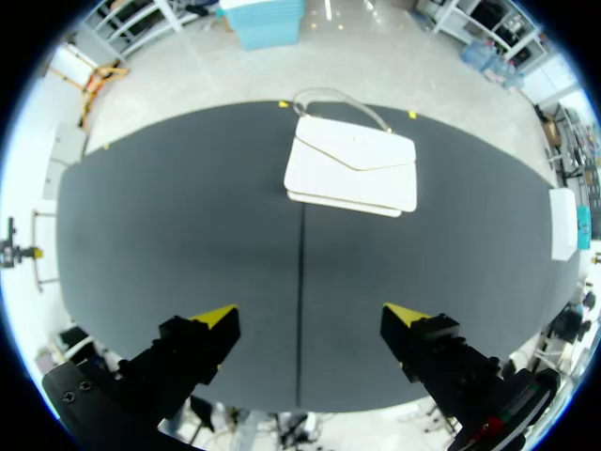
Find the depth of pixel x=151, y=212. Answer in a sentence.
Measured from the camera, pixel x=151, y=212 is 32.6 cm away.

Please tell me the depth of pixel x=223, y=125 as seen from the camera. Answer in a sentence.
The estimated depth of pixel x=223, y=125 from the camera is 32.7 cm.

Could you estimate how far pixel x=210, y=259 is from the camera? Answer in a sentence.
Relative to the camera, pixel x=210, y=259 sits at a depth of 32.6 cm.

